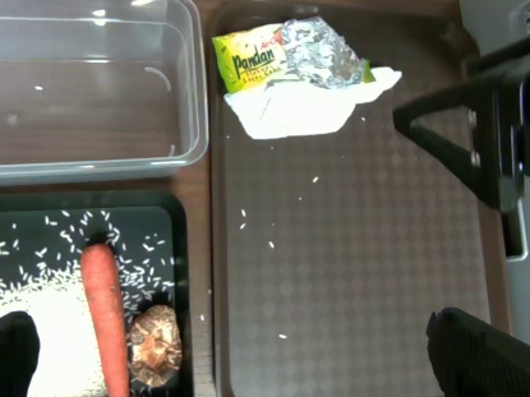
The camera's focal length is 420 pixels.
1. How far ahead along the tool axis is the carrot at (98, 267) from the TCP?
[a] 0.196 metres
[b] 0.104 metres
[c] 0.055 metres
[a]
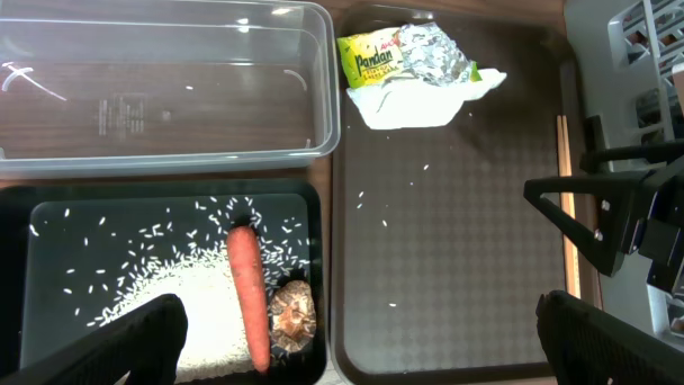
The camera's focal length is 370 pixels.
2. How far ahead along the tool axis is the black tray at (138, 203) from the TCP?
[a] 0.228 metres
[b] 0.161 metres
[a]
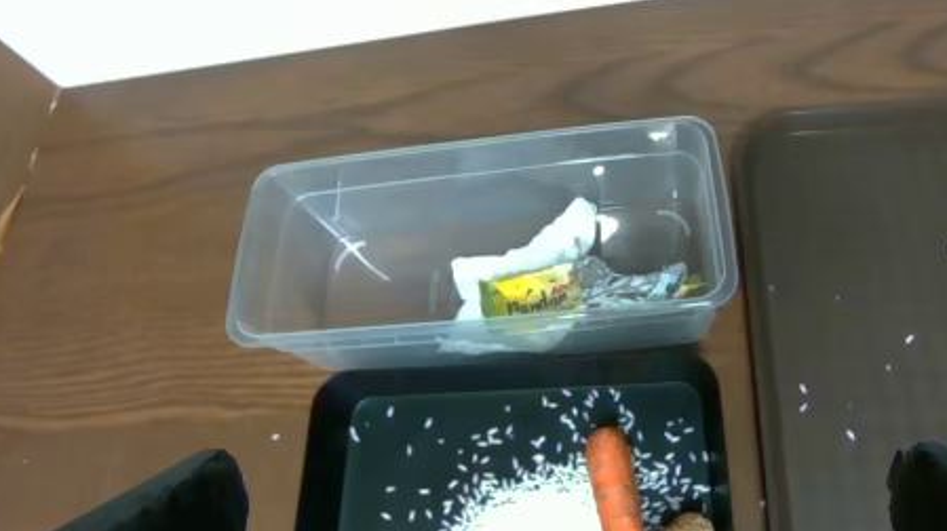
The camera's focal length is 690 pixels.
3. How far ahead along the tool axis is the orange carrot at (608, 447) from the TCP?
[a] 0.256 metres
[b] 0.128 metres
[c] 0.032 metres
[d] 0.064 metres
[a]
